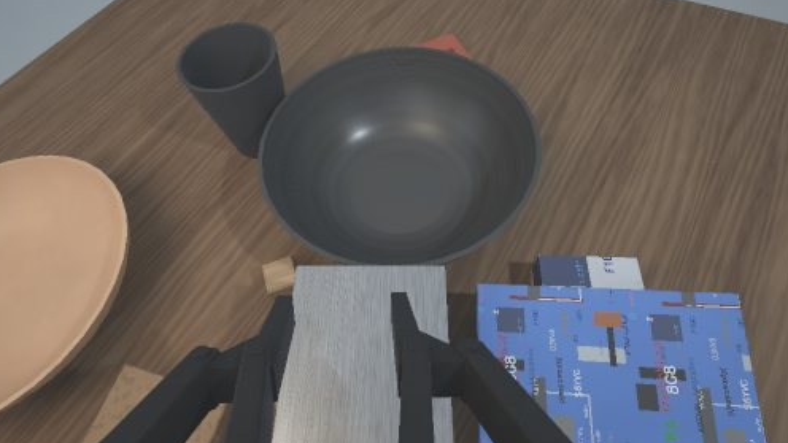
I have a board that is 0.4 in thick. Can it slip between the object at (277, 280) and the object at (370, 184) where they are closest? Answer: yep
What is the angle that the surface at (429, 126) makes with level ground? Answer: around 41°
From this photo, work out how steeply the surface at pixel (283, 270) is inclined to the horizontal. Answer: around 0°
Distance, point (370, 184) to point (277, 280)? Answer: around 3.9 in
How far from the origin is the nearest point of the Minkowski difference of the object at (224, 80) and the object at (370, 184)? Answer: around 0.4 in
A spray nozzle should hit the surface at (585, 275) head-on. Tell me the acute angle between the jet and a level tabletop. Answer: around 90°
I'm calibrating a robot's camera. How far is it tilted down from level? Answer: around 61°
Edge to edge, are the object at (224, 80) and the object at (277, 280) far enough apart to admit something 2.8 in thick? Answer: yep
